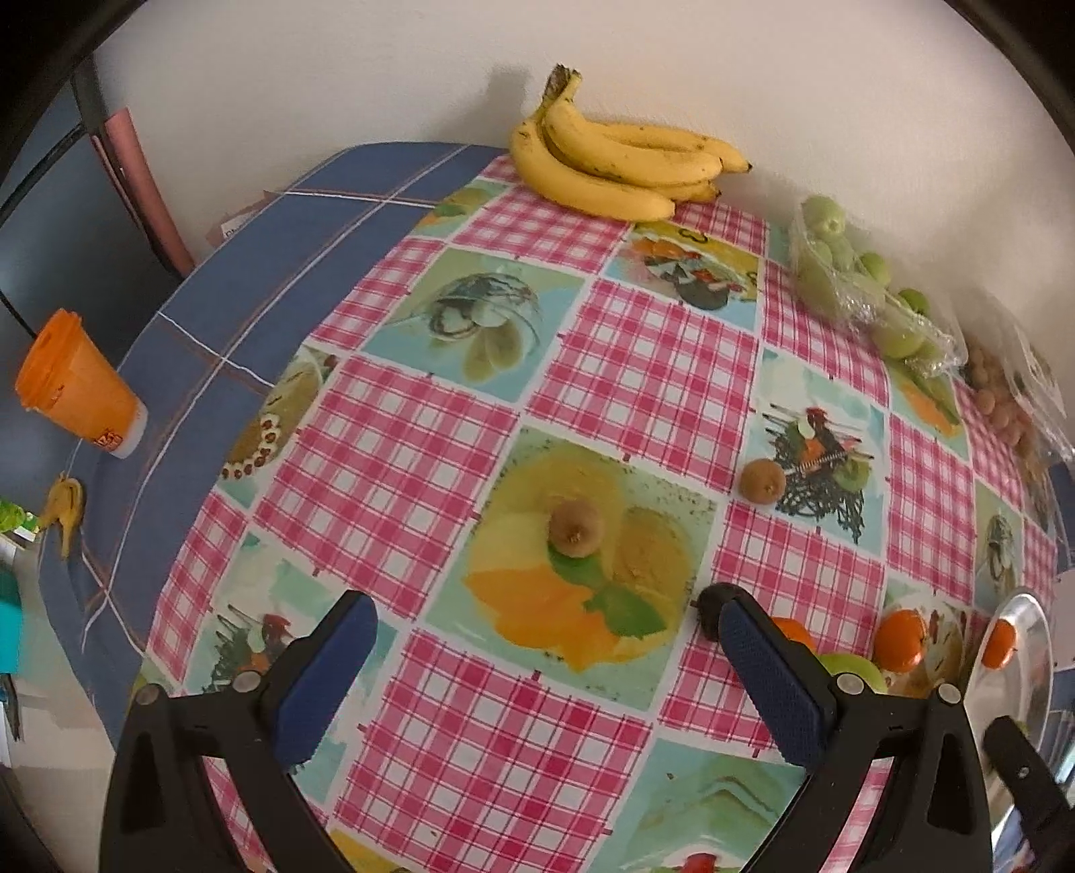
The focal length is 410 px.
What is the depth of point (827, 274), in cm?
21.9
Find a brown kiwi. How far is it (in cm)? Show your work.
Location: (576, 526)
Endpoints: (576, 499), (576, 557)
Size in pixels = 557 - 499 = 58 px
Actual size ≈ 2.6 cm
Depth = focal length · actual size / size in pixels = 410 · 2.6 / 58 = 18.4 cm
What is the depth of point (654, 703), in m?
0.17
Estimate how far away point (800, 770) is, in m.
0.14
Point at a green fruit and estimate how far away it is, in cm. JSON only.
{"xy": [826, 219], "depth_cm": 23.8}
